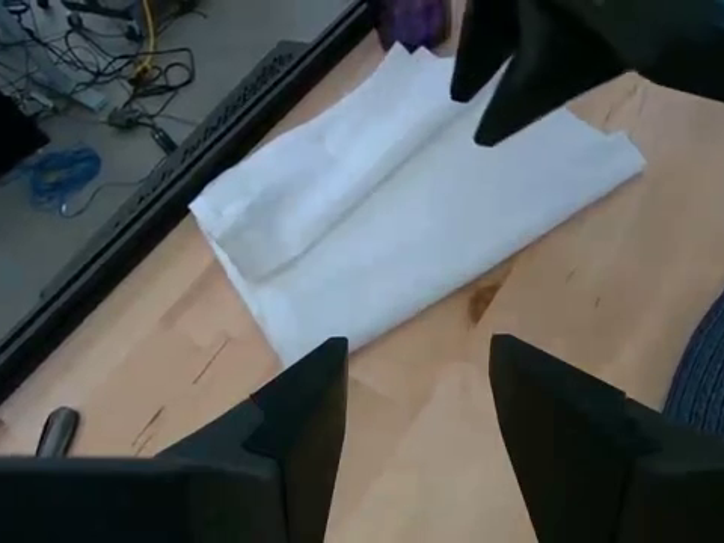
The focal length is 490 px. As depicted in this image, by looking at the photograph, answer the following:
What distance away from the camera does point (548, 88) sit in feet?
0.647

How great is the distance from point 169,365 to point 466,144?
23.8 cm

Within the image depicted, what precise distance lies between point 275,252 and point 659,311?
222 mm

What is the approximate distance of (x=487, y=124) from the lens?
21.8 centimetres

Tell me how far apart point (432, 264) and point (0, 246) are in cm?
217.7

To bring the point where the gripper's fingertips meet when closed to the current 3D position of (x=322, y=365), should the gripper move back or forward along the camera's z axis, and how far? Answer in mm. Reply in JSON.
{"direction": "back", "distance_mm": 21}

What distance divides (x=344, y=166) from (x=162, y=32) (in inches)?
107.48

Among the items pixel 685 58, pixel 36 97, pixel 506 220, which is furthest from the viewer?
pixel 36 97

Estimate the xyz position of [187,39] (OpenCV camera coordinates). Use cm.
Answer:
(-87.0, -116.0, 247.4)

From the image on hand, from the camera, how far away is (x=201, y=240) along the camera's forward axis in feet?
1.139

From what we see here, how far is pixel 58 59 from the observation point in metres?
2.543

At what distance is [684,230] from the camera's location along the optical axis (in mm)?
253

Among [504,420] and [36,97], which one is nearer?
[504,420]

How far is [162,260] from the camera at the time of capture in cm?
34.6

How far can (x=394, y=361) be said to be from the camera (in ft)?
0.840

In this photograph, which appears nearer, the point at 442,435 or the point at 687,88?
the point at 687,88

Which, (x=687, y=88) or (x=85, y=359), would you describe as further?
(x=85, y=359)

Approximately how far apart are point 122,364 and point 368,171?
7.93 inches

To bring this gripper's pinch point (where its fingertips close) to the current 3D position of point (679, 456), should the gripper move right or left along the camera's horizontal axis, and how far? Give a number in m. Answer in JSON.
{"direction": "right", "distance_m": 0.024}

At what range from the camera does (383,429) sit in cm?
23.7

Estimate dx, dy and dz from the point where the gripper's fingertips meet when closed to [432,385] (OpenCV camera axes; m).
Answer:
(0.022, 0.037, 0.134)

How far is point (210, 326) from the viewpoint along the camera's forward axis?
0.302 metres

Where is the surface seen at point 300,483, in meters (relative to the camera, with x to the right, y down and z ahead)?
(-0.008, 0.028, 0.065)

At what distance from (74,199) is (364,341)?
80.57 inches

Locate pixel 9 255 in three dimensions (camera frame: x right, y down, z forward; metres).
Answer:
(-1.327, -0.059, 1.870)

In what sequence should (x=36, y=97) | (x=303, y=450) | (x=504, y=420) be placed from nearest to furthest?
(x=303, y=450)
(x=504, y=420)
(x=36, y=97)

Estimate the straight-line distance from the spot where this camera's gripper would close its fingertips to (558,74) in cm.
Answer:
14.4
